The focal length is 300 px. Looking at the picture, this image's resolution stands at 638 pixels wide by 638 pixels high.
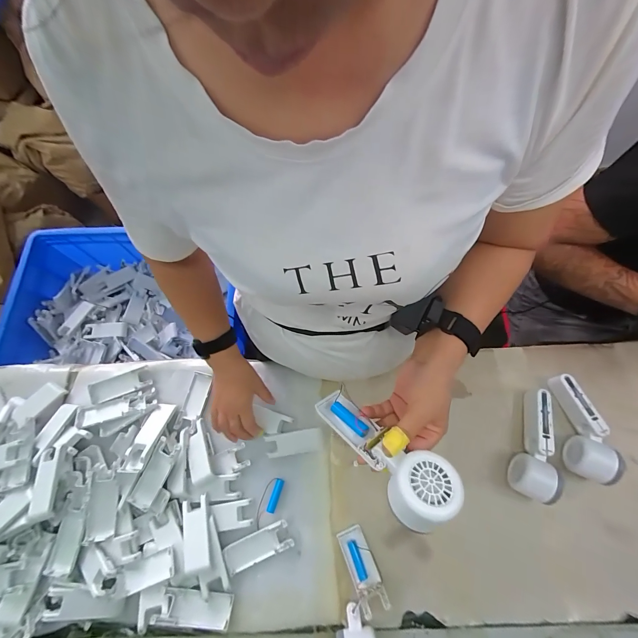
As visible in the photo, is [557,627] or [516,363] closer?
[557,627]

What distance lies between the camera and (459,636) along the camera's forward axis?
428 millimetres

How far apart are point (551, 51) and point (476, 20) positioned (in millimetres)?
48

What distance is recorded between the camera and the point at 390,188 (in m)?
0.204

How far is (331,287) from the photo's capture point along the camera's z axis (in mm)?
252

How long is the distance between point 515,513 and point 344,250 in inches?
20.69

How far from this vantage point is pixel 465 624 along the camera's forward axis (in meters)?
0.430

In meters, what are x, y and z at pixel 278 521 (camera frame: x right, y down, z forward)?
(-0.064, 0.320, 0.480)

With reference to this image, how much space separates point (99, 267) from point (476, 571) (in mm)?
1056

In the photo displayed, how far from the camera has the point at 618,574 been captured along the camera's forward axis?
438mm

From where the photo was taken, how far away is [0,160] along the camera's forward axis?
116.3cm

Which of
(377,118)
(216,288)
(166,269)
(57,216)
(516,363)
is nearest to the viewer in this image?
(377,118)

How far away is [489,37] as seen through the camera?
6.31 inches

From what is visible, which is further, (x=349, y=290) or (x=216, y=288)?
(x=216, y=288)

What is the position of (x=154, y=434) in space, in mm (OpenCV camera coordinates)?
(-269, 190, 499)

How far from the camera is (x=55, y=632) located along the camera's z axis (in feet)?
1.418

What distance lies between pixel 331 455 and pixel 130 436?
0.332 m

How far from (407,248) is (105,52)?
0.224 metres

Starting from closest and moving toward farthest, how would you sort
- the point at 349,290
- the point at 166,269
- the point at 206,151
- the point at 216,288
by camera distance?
the point at 206,151
the point at 349,290
the point at 166,269
the point at 216,288

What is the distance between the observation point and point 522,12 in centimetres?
15.6

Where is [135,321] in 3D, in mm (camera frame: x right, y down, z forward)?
(-479, 8, 793)

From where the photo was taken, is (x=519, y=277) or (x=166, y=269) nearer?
(x=519, y=277)

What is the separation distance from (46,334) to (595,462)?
1.116 m
